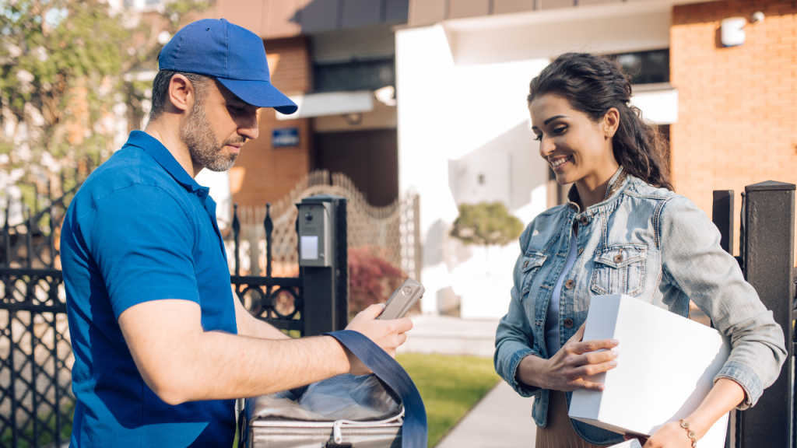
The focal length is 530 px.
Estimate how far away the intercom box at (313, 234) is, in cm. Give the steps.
Opposite edges: (314, 202), (317, 267)
True span ≈ 31.4 cm
Apparent span = √((317 - 314)² + (267 - 202)²) = 65 px
Distance from the camera = focal length × true span / apparent span = 530 × 31.4 / 65 = 256.0 cm
